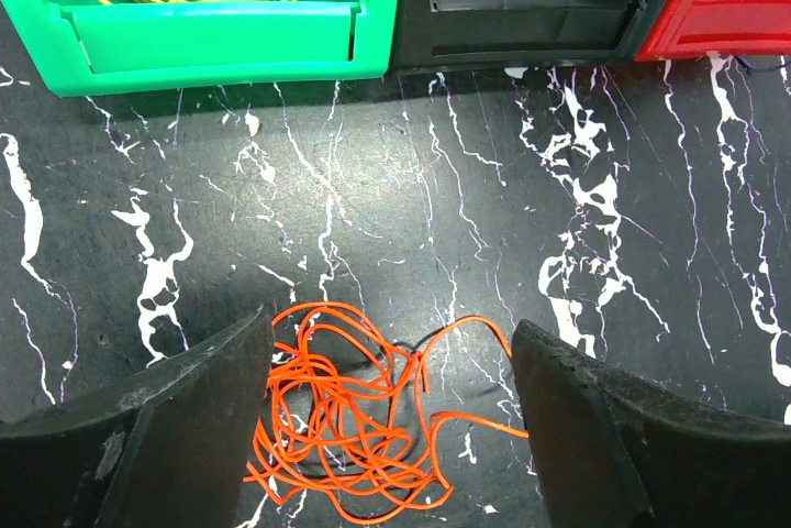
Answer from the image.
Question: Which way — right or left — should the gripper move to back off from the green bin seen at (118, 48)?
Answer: right

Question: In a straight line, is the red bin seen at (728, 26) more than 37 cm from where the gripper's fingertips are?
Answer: No

